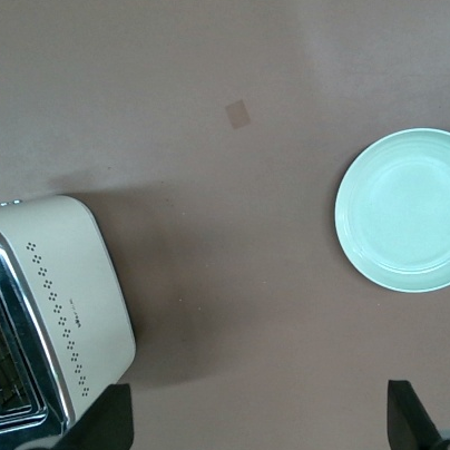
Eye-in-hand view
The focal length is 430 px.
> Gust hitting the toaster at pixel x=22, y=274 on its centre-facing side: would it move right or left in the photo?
Left.
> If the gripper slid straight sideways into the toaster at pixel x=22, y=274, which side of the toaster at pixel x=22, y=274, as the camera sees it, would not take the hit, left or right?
Left.
